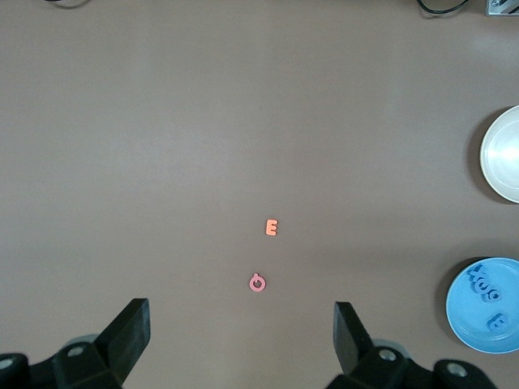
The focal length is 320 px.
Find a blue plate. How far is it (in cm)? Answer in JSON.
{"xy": [483, 292], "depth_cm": 64.2}
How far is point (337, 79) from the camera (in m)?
0.64
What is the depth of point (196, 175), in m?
0.66
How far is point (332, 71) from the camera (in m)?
0.64
